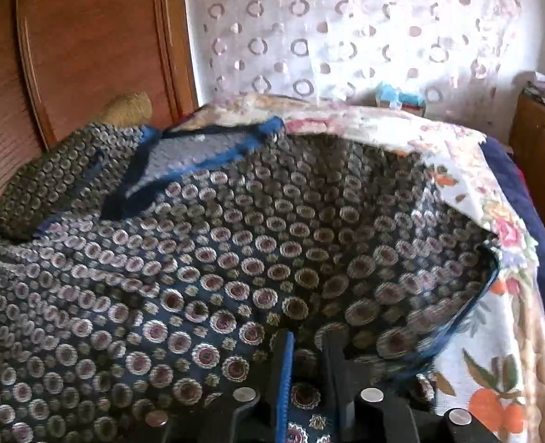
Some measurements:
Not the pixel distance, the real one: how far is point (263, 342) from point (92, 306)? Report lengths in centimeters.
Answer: Roughly 14.3 centimeters
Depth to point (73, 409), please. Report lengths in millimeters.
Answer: Roughly 126 millimeters
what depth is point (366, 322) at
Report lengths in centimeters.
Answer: Roughly 14.7 centimeters
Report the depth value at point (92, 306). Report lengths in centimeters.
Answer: Roughly 19.2 centimeters
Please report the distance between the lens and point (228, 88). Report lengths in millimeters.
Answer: Roughly 2134 millimeters
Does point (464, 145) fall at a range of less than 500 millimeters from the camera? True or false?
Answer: False
